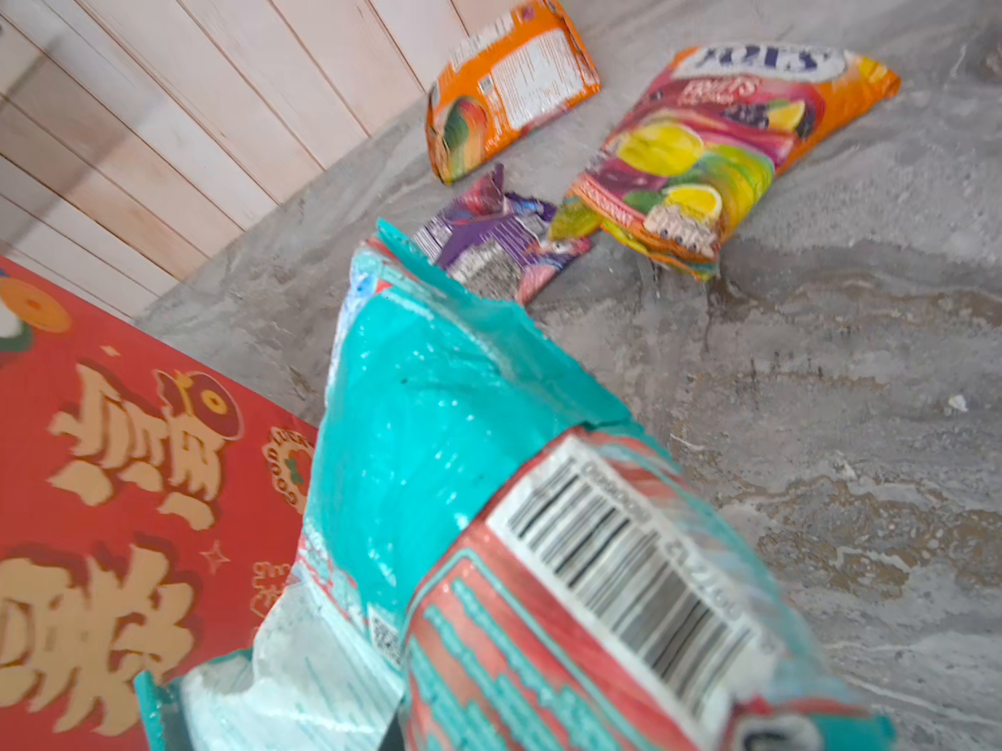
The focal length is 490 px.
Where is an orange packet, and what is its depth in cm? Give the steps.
Pixel: (515, 77)
Opposite edges: (426, 130), (578, 35)
Size in the image = sqrt((578 - 426)**2 + (130 - 35)**2) = 179 px
Actual size ~ 14.3 cm
Distance from the camera = focal length * actual size / size in the image = 490 * 14.3 / 179 = 39.1 cm
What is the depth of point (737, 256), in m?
0.27
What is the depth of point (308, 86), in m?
0.50
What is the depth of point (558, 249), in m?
0.32
